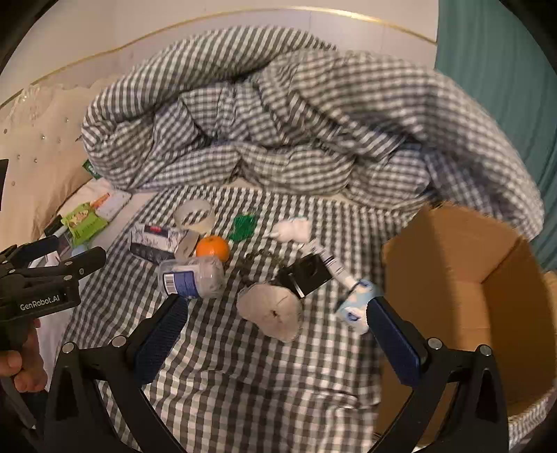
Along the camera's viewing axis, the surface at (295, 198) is 448 millimeters out.
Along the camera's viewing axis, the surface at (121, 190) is 467 millimeters out.
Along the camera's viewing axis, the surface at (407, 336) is 67 millimeters out.
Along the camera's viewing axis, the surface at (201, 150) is 447 millimeters out.
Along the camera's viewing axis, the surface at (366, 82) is 272 millimeters out.
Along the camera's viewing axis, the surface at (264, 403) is 195 millimeters out.
